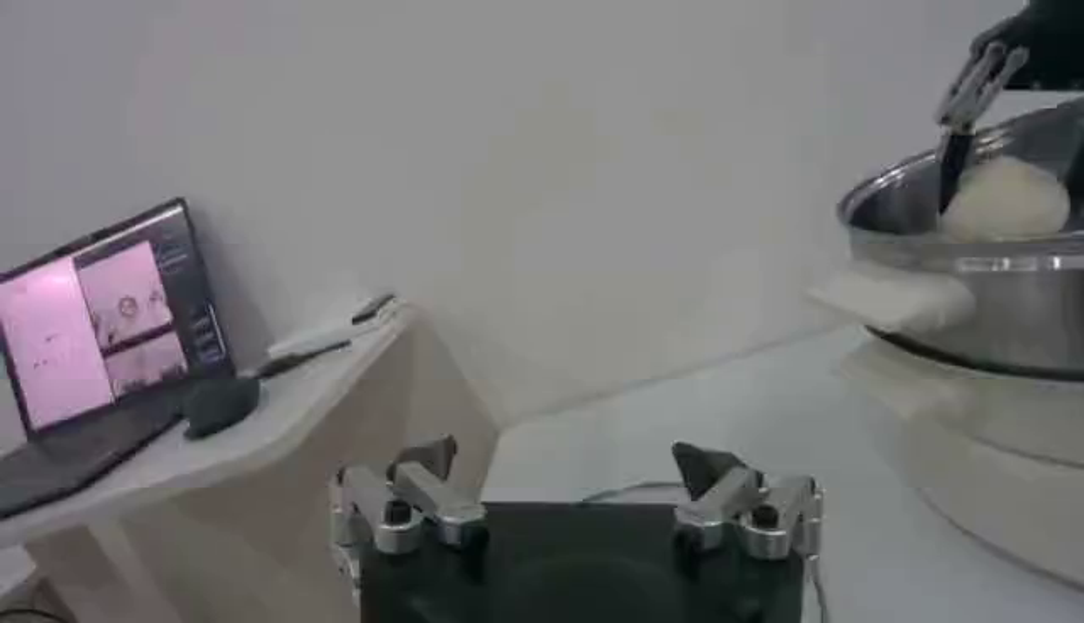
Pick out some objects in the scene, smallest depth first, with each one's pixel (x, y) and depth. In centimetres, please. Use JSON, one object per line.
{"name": "silver steamer pot", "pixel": [1005, 307], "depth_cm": 26.5}
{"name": "white electric cooker base", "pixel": [1001, 457], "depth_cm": 31.2}
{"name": "black computer mouse", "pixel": [214, 405], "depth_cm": 56.1}
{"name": "black laptop", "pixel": [104, 337], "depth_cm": 82.0}

